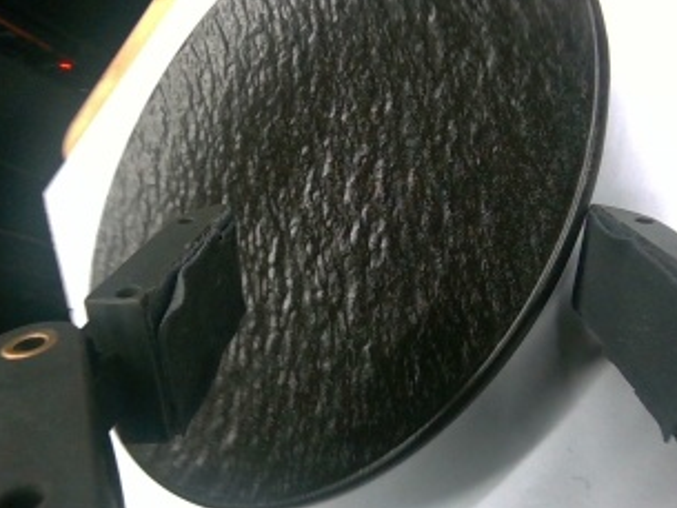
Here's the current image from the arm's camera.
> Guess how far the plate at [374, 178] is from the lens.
14.2 cm.
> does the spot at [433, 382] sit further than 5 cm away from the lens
Yep.
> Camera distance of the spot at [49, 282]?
106.6 cm.
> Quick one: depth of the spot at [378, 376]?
11.9 cm.
